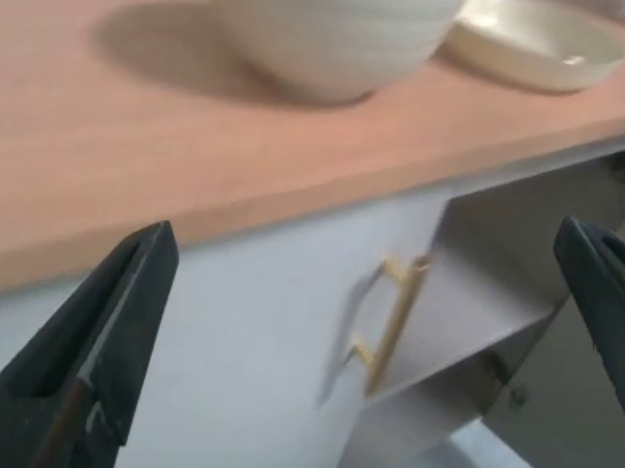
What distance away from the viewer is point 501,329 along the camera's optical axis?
680 millimetres

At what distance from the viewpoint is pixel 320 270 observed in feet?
0.932

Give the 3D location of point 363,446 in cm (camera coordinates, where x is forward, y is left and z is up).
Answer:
(80.2, -8.1, -33.5)

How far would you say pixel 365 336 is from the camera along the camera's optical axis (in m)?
0.386

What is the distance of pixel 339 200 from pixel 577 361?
628mm

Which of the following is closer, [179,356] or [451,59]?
[179,356]

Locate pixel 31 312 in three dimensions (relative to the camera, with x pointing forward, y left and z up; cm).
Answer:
(18.7, 10.0, -2.8)

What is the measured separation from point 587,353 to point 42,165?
0.717 m

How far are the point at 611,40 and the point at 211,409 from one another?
39.1 cm

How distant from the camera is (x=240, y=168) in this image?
216mm

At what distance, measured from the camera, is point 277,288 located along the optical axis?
0.271 meters

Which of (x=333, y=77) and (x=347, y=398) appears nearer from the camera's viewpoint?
(x=333, y=77)

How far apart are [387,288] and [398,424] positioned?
56.7cm

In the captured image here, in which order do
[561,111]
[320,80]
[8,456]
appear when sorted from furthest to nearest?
[561,111] > [320,80] > [8,456]

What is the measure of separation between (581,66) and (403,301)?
0.646ft

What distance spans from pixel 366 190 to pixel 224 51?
13.7 centimetres

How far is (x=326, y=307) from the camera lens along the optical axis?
0.316m

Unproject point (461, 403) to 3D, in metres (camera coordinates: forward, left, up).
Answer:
(0.895, -0.263, -0.298)

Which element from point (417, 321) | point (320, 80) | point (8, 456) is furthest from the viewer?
point (417, 321)

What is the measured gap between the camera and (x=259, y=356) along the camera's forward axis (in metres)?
0.307

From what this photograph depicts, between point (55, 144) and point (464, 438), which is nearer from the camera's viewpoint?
point (55, 144)

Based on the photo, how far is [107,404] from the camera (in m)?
0.088

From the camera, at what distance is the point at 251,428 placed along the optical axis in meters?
0.370
